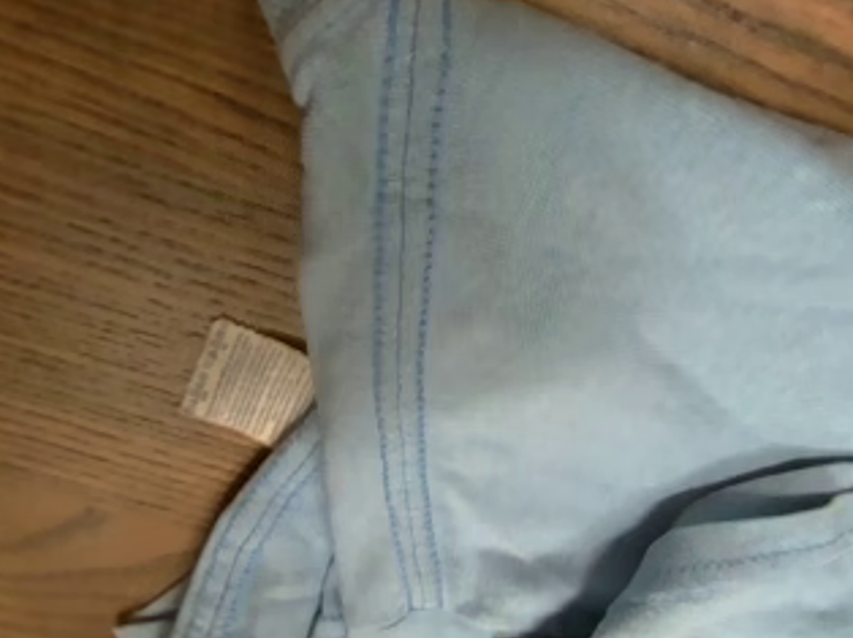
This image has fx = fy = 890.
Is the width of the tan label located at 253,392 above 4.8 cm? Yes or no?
No

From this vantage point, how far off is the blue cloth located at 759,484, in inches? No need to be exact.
Roughly 8 in

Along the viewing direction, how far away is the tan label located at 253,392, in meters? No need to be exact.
Roughly 0.20 m

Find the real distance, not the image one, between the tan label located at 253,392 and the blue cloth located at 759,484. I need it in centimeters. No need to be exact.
Roughly 11 cm

